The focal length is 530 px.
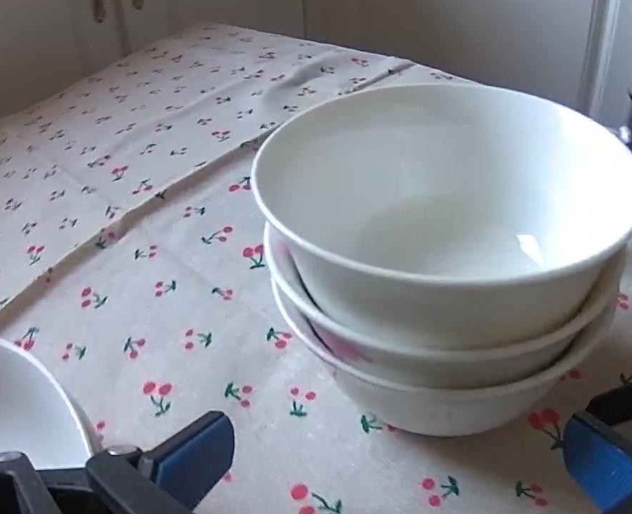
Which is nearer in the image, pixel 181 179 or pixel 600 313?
pixel 600 313

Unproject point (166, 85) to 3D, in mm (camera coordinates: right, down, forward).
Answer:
(-139, -155, 453)

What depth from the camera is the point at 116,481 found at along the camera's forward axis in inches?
3.47

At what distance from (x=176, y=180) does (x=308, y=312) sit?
0.716 feet

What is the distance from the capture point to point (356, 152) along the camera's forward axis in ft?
0.591

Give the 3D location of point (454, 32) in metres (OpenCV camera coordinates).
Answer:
(0.211, -0.367, 0.782)

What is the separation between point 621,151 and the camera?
137mm

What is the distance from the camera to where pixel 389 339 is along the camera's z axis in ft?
0.409

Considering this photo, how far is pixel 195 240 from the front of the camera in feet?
0.906

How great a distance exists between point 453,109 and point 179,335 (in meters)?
0.146

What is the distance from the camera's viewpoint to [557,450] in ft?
0.529

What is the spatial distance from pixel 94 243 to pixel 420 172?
186 mm

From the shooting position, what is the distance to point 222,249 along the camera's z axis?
0.877 feet

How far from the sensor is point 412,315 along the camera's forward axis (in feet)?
0.382

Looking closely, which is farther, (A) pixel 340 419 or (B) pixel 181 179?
(B) pixel 181 179

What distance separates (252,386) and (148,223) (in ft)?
0.441

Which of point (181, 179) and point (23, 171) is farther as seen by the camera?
point (23, 171)

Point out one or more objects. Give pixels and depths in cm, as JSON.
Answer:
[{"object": "cherry-print tablecloth", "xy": [48, 212], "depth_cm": 32.1}]
